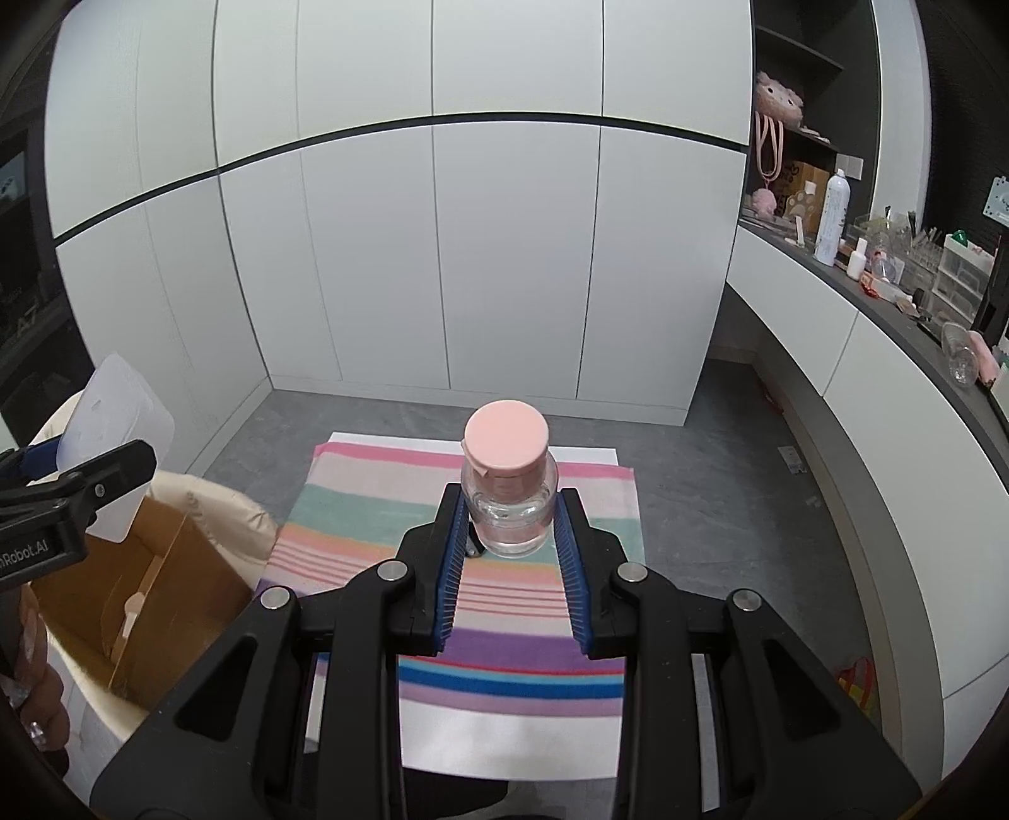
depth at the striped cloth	39 cm
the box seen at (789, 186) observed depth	103 cm
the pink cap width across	2 cm
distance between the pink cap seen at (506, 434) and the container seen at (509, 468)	1 cm
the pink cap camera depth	9 cm
